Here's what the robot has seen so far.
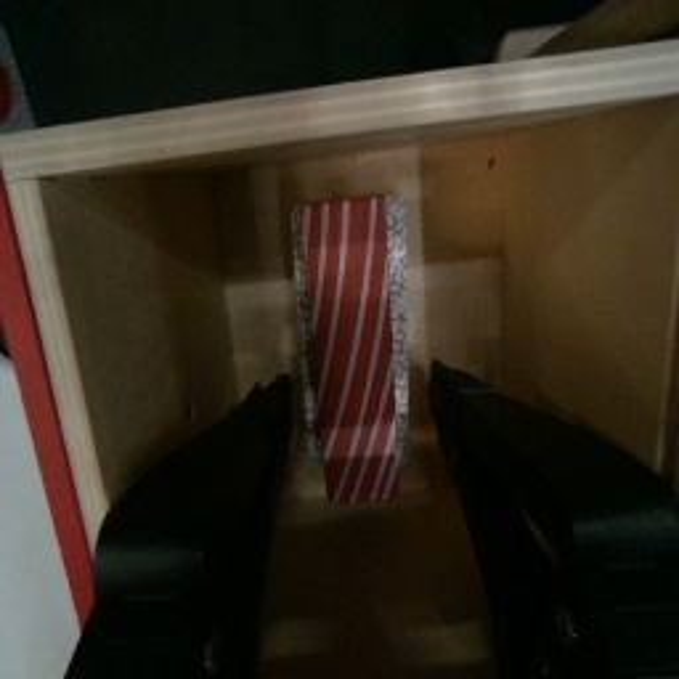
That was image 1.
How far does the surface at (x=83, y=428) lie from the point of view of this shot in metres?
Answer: 0.076 m
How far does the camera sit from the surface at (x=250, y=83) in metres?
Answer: 0.156 m
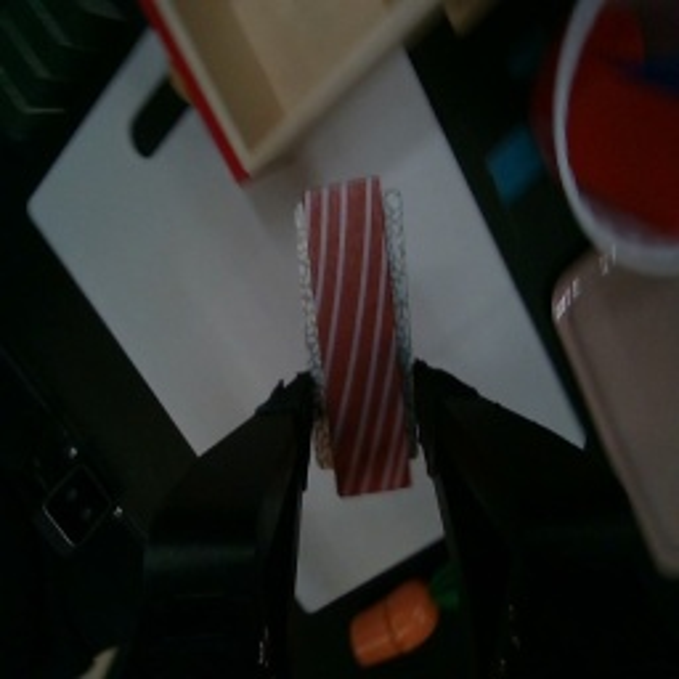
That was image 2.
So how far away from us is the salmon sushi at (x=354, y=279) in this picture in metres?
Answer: 0.129 m
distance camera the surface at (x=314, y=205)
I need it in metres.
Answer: 0.126 m
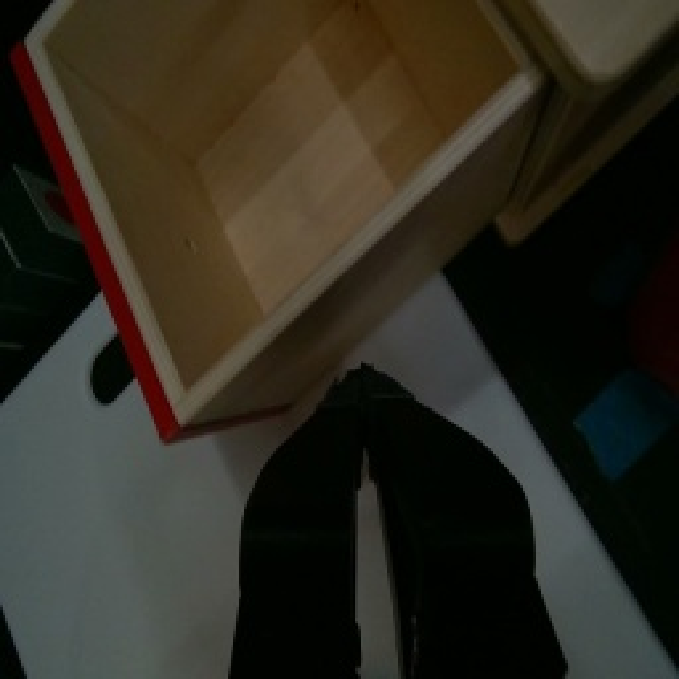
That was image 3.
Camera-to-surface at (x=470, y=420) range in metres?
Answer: 0.188 m
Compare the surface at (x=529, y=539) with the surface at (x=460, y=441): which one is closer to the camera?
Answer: the surface at (x=529, y=539)
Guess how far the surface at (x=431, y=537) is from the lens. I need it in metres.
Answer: 0.071 m
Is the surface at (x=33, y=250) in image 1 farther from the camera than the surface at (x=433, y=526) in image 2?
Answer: no
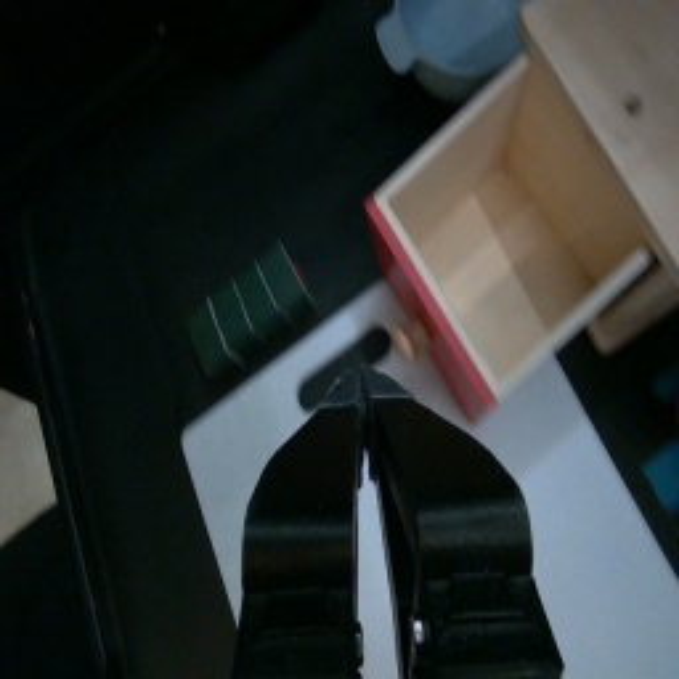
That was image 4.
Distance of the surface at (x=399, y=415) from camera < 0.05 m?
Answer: no
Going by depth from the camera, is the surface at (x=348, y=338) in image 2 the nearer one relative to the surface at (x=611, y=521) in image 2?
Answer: no
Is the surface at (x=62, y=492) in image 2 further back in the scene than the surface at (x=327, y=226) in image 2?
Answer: yes
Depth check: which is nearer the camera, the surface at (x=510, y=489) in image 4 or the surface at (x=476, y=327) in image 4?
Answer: the surface at (x=510, y=489) in image 4
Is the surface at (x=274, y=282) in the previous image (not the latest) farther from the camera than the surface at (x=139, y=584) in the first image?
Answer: yes
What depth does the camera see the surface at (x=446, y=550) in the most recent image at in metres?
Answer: 0.071 m
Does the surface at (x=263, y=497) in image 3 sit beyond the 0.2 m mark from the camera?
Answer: no
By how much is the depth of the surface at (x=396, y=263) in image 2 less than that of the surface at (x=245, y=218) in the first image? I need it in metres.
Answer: 0.023 m
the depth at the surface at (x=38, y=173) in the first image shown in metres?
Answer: 0.070 m
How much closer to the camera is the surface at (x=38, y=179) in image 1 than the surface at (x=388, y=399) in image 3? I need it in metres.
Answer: 0.043 m
